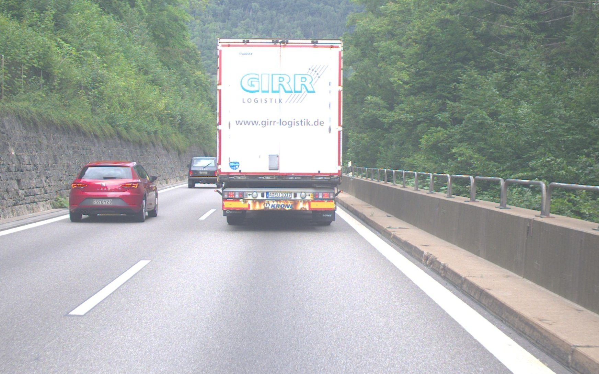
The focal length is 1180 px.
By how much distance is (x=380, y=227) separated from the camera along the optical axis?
25.5 metres

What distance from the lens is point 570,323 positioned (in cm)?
969

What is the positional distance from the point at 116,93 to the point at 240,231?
2669 cm

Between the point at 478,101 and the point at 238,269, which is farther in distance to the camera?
the point at 478,101

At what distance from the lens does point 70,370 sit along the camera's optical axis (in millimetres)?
8347

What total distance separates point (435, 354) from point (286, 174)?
14.3 metres

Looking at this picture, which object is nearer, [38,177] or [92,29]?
[38,177]

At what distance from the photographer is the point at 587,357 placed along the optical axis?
8201mm

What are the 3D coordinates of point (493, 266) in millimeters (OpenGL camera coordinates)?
(2473, -1007, -15059)

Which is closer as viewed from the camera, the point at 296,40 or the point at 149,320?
the point at 149,320

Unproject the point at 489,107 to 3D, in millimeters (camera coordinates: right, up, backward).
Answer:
(7578, 3131, -46871)

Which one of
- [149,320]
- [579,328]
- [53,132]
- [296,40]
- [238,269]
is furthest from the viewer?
[53,132]

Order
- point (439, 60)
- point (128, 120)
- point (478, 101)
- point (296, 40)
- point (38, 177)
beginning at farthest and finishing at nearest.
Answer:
point (439, 60) → point (128, 120) → point (478, 101) → point (38, 177) → point (296, 40)

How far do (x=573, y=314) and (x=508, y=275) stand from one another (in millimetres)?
3474

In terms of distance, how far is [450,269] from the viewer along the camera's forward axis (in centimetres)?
1525

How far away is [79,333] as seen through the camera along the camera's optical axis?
10069 mm

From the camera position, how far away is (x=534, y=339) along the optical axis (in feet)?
32.7

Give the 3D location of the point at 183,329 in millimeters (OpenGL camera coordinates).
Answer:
(-1023, -1247, -10361)

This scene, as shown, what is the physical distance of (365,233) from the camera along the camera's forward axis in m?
23.6

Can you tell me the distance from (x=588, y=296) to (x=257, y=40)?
521 inches

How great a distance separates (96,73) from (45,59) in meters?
9.15

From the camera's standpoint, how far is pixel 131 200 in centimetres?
2600

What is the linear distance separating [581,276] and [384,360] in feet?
10.1
